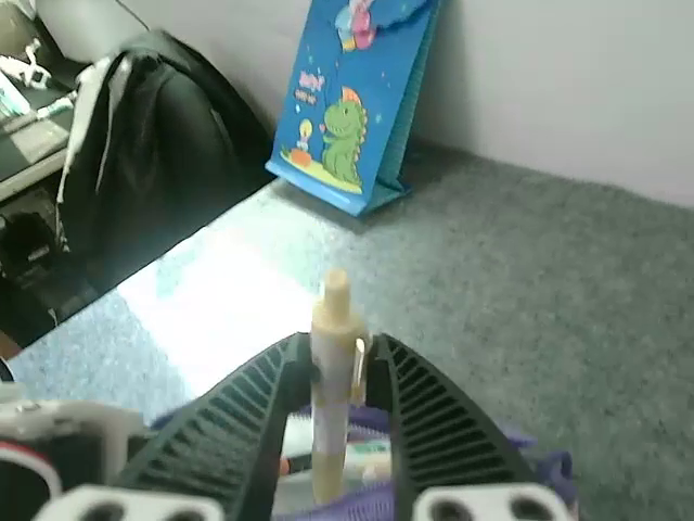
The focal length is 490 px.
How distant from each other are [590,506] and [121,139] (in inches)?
31.61

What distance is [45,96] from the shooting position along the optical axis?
146.2 cm

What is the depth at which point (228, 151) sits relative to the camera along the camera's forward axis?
2.569 feet

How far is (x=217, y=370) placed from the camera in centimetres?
43.5

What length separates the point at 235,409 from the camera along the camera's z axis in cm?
9.8

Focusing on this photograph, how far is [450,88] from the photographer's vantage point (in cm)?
54.6

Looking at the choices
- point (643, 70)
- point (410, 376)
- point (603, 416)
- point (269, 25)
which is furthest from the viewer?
point (269, 25)

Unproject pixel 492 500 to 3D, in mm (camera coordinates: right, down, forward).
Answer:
(20, 36, 73)

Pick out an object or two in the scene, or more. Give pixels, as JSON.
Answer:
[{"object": "cream pen", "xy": [331, 358]}]

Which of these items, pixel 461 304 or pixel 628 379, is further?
pixel 461 304

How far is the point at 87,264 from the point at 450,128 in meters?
0.741

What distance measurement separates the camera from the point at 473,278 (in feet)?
1.428

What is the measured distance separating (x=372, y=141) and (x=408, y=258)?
13.5 centimetres

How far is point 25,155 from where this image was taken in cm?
107.7

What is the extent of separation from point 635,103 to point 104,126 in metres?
0.783

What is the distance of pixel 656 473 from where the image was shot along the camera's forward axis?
285 millimetres

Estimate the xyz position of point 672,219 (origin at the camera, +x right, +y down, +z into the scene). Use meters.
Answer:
(0.273, -0.036, 0.425)
